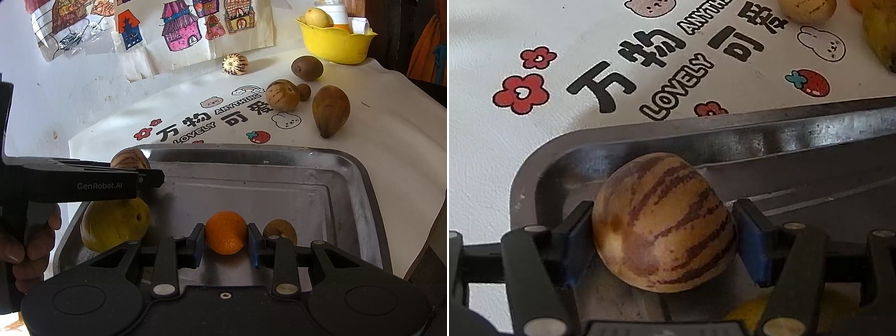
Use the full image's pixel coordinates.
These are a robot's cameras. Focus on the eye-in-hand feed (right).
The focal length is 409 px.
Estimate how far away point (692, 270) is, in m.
0.120
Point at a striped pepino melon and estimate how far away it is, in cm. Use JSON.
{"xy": [663, 219], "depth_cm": 12.1}
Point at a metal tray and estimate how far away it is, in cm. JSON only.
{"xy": [825, 127], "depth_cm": 22.1}
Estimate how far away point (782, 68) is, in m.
0.264
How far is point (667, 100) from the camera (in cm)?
23.1
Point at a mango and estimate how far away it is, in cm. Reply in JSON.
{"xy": [892, 24], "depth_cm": 26.7}
